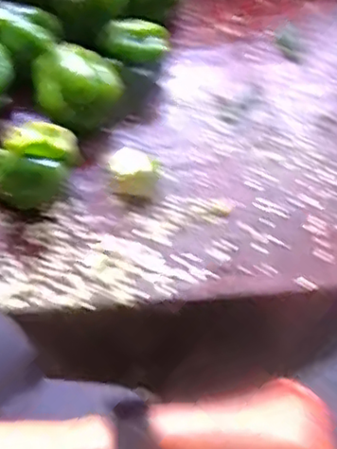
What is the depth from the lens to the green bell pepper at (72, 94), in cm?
63.6
